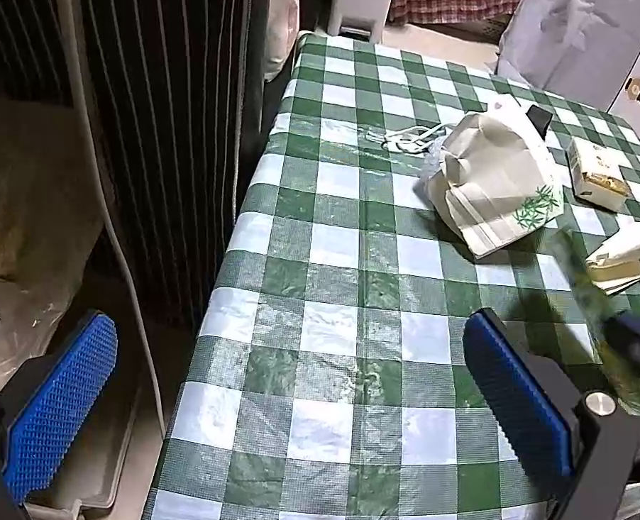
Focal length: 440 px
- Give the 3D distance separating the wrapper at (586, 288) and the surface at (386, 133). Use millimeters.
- about 211 mm
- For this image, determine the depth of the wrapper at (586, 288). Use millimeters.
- about 291 mm
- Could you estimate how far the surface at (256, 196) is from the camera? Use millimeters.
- about 292 mm
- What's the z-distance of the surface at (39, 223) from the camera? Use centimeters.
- about 26.6 cm
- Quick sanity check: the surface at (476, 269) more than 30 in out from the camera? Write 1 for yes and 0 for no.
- 0
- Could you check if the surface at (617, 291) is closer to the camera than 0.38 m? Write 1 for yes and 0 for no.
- 1
